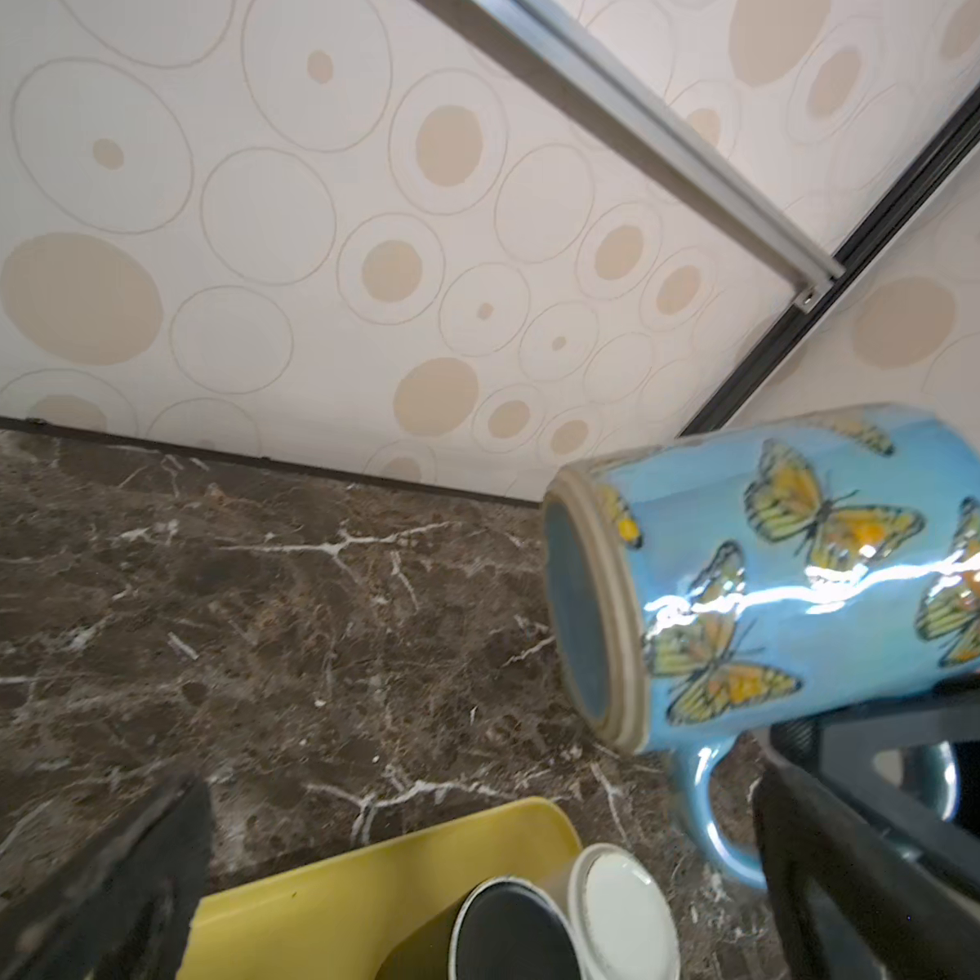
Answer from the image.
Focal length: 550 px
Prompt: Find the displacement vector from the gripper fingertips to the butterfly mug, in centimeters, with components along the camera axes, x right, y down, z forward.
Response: 7.7, -3.2, 4.4

